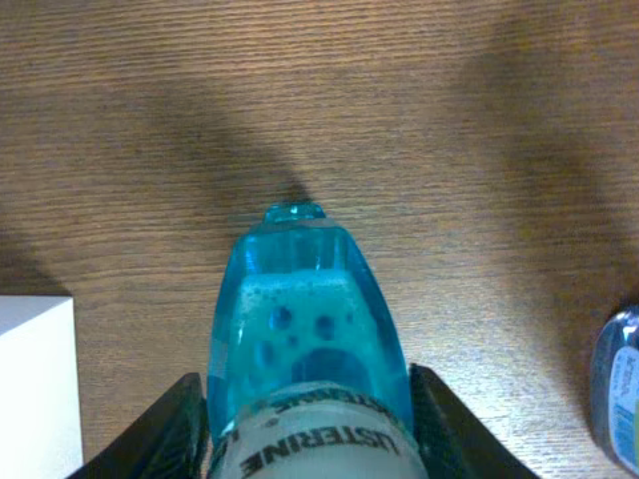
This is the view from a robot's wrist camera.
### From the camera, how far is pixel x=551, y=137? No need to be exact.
21 centimetres.

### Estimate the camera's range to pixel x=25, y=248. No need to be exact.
20 centimetres.

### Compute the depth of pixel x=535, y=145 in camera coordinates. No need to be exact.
21 centimetres.

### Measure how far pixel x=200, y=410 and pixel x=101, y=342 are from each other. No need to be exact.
15 centimetres.

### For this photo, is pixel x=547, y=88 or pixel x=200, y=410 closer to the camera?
Pixel x=200, y=410.

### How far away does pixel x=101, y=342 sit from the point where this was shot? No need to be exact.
21 centimetres.

